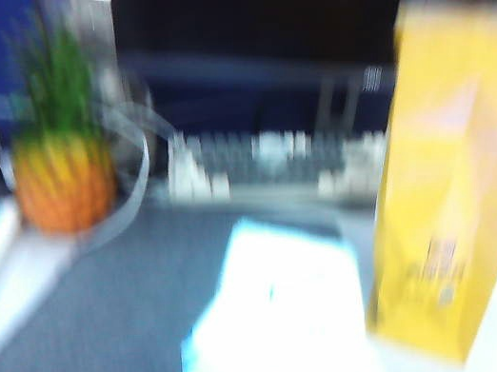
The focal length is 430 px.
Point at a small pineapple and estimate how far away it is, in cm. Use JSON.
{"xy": [62, 161], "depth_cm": 44.3}
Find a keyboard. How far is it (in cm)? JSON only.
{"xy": [214, 166], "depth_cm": 59.6}
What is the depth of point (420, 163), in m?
0.307
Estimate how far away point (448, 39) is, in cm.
26.7
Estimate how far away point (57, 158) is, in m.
0.441
